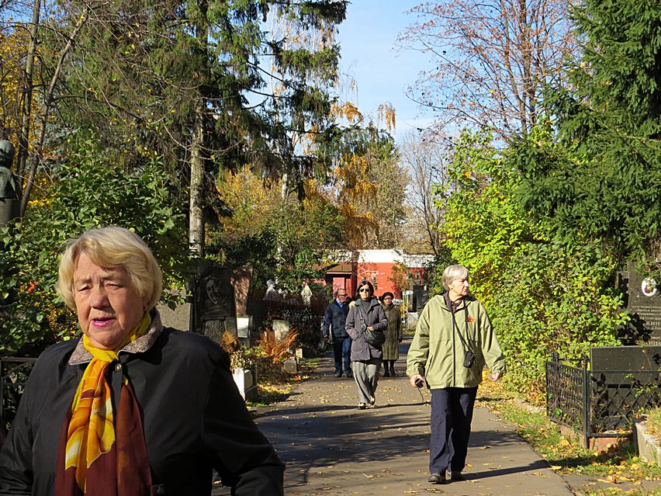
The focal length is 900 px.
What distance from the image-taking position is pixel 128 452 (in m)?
2.51

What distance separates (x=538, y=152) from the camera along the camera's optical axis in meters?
13.3

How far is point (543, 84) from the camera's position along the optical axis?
43.8ft

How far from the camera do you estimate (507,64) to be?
2547cm

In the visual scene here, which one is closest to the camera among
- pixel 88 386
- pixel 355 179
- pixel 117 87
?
pixel 88 386

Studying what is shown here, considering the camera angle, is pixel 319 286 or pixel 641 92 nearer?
pixel 641 92

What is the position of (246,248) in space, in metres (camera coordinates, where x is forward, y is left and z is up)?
(27.36, 2.57, -0.02)

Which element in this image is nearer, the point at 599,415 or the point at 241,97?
the point at 599,415

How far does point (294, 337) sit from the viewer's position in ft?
65.6

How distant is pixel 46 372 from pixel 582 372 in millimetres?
8105

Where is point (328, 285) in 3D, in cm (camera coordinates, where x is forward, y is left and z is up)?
(3710, 8, -154)

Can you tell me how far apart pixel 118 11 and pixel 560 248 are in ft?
24.3

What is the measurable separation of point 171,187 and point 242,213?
20.5 meters

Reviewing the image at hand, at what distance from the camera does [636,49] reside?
38.1 ft

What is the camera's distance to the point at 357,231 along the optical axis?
4433cm

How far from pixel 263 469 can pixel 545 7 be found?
79.9 feet

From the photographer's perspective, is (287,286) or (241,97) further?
(287,286)

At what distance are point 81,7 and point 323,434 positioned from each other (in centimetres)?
616

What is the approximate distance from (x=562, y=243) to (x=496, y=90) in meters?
12.6

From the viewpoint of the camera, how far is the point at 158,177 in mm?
8328

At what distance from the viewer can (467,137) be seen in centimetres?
1890

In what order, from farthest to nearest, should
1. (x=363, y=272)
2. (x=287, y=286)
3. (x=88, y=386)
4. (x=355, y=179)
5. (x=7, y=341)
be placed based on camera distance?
(x=363, y=272)
(x=355, y=179)
(x=287, y=286)
(x=7, y=341)
(x=88, y=386)

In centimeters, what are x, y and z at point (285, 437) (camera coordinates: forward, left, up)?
(1109, 56, -234)
